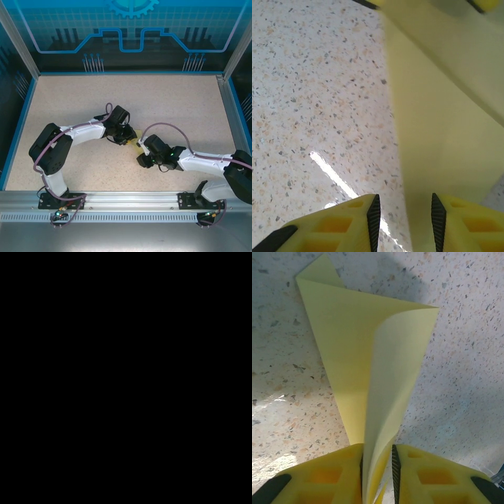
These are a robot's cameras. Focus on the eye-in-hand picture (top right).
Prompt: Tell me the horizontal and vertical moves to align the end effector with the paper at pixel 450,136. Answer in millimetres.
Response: right 28 and up 11

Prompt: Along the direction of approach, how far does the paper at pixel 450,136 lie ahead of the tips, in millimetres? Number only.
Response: 45

